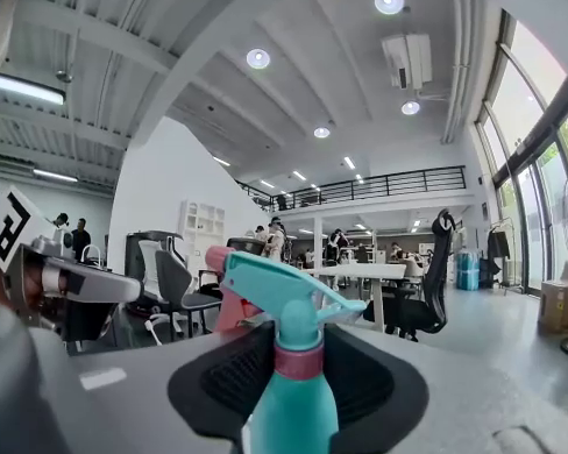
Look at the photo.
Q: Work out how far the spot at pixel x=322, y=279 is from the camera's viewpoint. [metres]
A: roughly 0.999 m
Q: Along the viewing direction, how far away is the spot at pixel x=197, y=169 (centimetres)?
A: roughly 374.0 cm
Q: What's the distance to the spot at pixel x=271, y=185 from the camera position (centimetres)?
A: roughly 855.4 cm
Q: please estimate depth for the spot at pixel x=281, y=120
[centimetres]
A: roughly 600.6 cm
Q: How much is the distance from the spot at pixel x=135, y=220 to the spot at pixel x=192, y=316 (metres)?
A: roughly 1.975 m
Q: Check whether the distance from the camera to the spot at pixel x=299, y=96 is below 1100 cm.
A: yes
